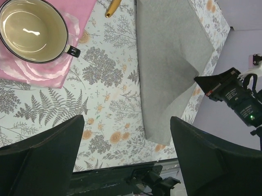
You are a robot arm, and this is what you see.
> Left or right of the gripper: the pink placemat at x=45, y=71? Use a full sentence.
Relative to the end effector, the pink placemat at x=45, y=71 falls on the left.
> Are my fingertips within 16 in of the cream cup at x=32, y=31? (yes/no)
yes
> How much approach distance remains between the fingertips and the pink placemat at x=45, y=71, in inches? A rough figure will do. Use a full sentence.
The approach-axis offset between the TCP and the pink placemat at x=45, y=71 is 6 in.
